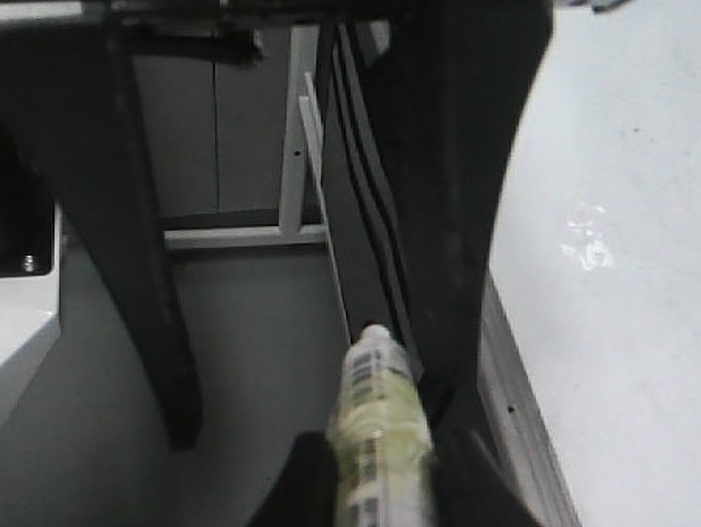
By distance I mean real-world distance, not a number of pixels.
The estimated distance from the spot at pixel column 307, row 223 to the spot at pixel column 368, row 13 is 1.125 m.
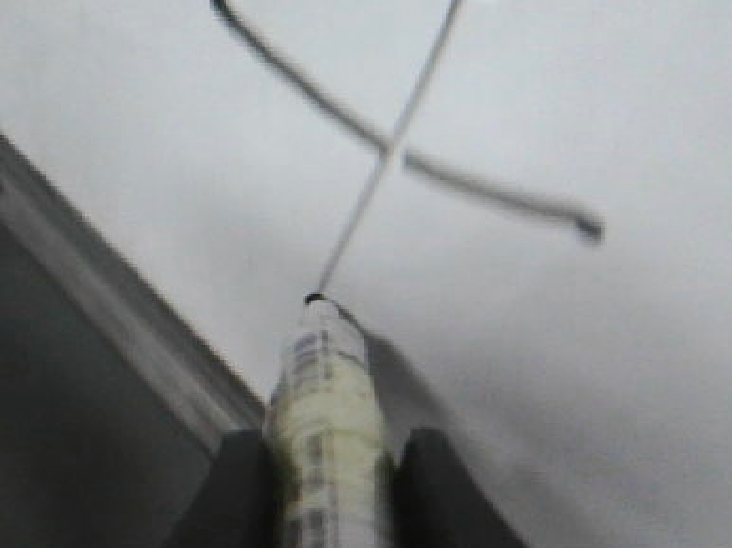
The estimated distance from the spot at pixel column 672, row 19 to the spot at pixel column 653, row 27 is 0.003 m.
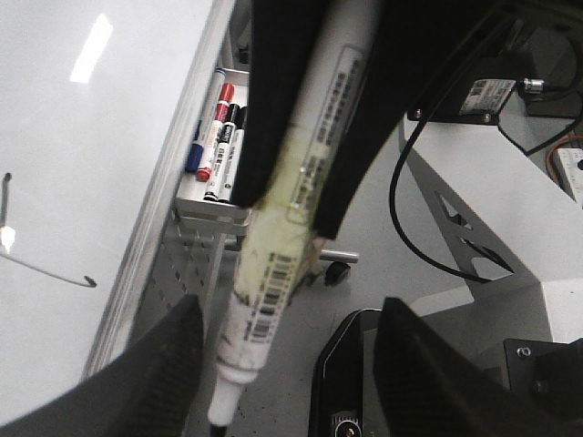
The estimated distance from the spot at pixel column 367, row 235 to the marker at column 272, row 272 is 1.250 m.
